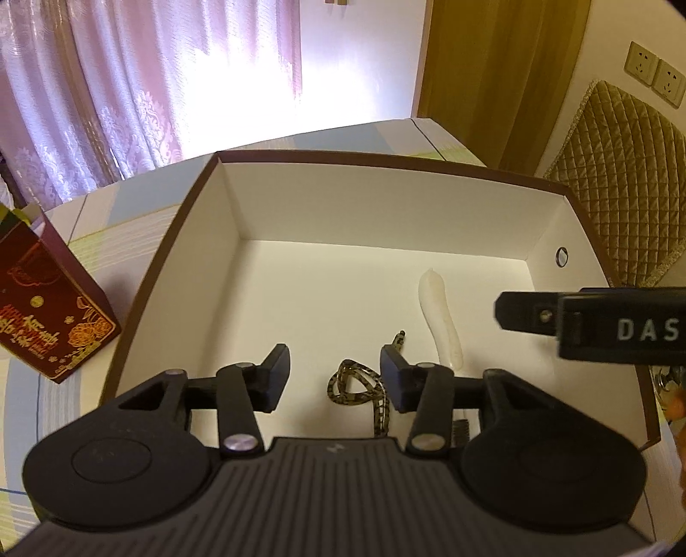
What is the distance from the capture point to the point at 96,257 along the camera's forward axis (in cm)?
33.0

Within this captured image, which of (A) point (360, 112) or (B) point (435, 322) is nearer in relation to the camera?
(B) point (435, 322)

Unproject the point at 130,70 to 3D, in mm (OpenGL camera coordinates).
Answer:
(-772, 763, -832)

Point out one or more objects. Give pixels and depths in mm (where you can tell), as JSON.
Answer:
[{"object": "patterned cord", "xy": [355, 385]}, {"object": "box", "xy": [548, 223], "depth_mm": 277}]

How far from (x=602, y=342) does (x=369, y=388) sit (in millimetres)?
184

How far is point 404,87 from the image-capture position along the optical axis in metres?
0.545

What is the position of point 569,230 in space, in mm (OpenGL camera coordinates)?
(225, 42, -246)

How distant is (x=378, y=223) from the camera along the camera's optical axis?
31.1 centimetres

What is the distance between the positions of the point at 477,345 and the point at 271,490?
0.272m

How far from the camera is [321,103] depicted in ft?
3.409

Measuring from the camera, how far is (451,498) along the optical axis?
0.043 m

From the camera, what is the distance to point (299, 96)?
120.1cm

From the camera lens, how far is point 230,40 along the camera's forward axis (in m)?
0.923

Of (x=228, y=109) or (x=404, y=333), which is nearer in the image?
(x=404, y=333)

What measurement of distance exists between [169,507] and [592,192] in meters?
0.884

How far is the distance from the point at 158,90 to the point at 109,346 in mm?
1153

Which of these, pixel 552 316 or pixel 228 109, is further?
pixel 228 109

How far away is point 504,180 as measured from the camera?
25.1cm
